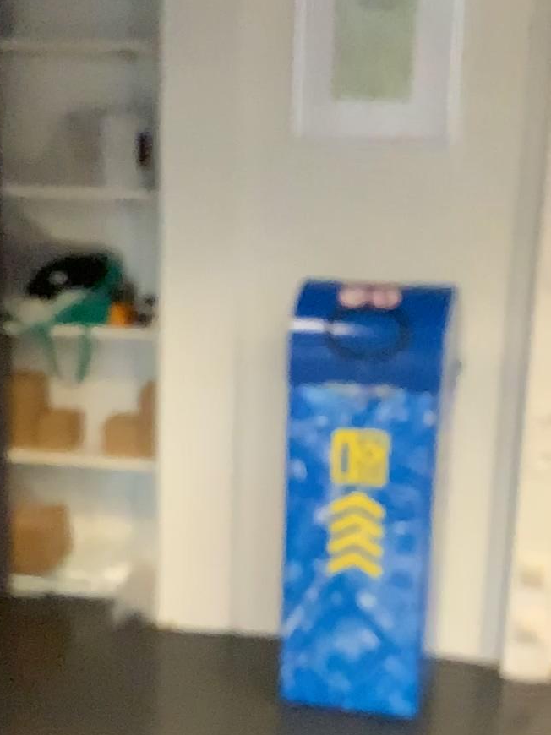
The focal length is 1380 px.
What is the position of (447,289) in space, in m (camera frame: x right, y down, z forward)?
(0.43, -0.19, 3.54)

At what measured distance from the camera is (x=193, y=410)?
3.93 metres

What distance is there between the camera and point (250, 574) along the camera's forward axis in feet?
13.0

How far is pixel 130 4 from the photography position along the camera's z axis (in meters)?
4.11

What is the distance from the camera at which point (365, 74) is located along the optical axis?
145 inches

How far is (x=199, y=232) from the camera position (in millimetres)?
3828

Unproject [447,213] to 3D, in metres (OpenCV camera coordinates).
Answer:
(0.45, -0.40, 3.69)

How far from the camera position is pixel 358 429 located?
3320 mm

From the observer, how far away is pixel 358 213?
12.3ft

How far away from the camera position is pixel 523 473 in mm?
3675

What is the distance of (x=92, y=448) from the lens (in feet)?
14.1
